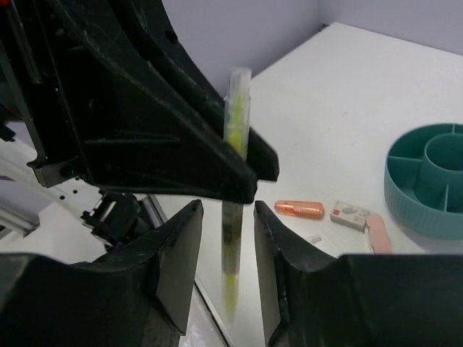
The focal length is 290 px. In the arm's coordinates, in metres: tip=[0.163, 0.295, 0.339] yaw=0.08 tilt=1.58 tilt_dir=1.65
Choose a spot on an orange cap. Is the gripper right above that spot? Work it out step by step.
Orange cap: at (312, 210)
Spot straight below the gripper: (226, 207)
Offset right in the image ≈ 0.026 m
Offset up in the image ≈ 0.177 m
Image right, in the arm's axes = (cos(yaw), sin(yaw)) = (cos(0.08), sin(0.08)) = (0.997, 0.080)
Image up, in the arm's axes = (-sin(yaw), cos(yaw)) = (-0.080, 0.997)
Move = offset right * image right + offset up * image up = 0.026 * (0.997, 0.080) + 0.177 * (-0.080, 0.997) = (0.012, 0.179) m
Target = tip + move = (0.163, 0.295) + (0.012, 0.179) = (0.175, 0.474) m
Distance to move = sqrt(0.012^2 + 0.179^2) = 0.179 m
Lined up (within 0.02 m)? 0.179 >= 0.02, so no
